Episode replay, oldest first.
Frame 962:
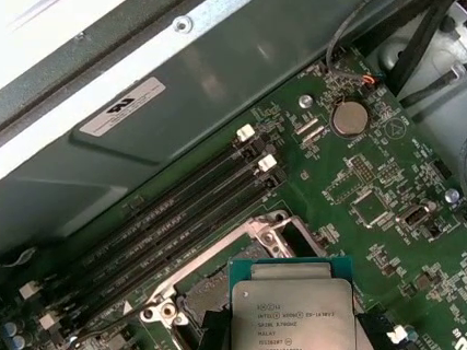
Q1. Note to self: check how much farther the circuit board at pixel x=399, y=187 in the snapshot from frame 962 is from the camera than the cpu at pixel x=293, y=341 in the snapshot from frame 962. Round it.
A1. ~10 cm

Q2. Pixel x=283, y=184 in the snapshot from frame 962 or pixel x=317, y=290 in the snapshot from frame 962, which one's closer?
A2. pixel x=317, y=290 in the snapshot from frame 962

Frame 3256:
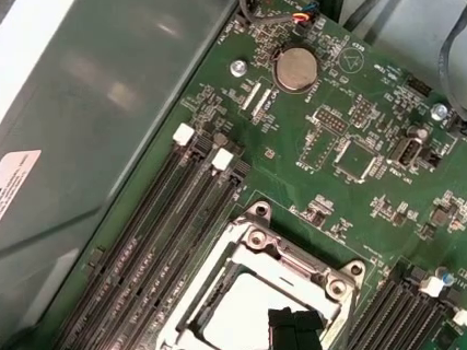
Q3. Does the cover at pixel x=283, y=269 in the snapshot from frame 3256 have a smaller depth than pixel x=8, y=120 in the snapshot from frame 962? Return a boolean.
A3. false

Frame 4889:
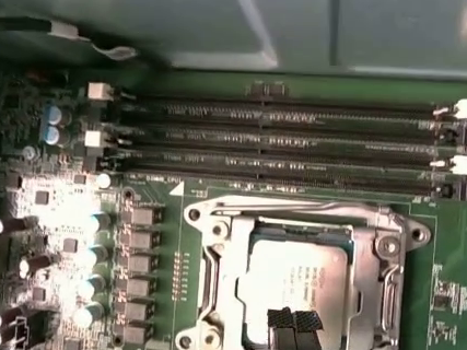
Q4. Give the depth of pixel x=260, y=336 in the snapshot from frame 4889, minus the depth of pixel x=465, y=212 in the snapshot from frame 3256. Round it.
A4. -3 cm

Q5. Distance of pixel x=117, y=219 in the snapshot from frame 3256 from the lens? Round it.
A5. ~22 cm

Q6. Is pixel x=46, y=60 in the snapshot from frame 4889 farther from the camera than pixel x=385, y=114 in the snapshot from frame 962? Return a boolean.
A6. false

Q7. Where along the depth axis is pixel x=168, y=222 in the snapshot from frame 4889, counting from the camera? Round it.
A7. ~20 cm

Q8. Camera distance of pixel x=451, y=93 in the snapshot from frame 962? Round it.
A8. ~26 cm

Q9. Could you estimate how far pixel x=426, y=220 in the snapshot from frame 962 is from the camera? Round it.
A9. ~24 cm

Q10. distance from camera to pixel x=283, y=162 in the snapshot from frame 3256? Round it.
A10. ~21 cm

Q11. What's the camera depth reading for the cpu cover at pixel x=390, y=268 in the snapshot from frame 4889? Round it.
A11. ~17 cm

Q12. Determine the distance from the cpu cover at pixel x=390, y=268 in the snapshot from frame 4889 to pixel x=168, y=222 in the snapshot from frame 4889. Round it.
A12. ~10 cm

